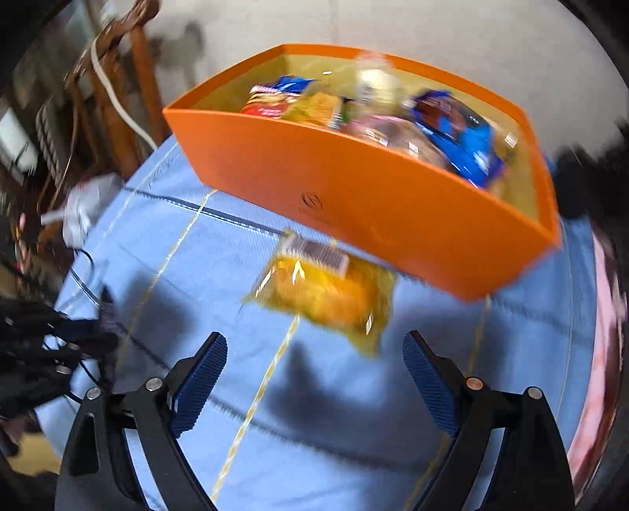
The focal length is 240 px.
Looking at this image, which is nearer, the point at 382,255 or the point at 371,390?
the point at 371,390

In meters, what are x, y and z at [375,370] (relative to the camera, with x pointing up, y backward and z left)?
(-0.081, -0.173, -0.047)

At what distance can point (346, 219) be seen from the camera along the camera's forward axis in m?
0.182

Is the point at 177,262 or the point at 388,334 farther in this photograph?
the point at 177,262

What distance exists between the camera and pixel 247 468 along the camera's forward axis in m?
0.142

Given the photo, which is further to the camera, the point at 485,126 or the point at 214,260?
the point at 214,260

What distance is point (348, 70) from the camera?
0.244m

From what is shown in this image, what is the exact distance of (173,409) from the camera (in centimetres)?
6.0

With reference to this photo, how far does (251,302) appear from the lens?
204 mm

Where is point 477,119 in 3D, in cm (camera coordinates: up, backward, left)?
(12.6, -14.3, -13.8)

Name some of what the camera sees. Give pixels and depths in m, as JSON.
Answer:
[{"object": "yellow snack packet", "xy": [330, 291], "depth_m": 0.164}]

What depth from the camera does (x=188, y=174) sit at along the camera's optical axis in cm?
28.2

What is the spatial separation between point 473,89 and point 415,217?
21.9cm

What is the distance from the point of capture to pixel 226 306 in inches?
7.99

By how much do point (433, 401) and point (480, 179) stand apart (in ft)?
0.538

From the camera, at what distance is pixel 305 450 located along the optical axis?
0.149 m

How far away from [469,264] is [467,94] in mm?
221

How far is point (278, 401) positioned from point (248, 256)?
0.132 meters
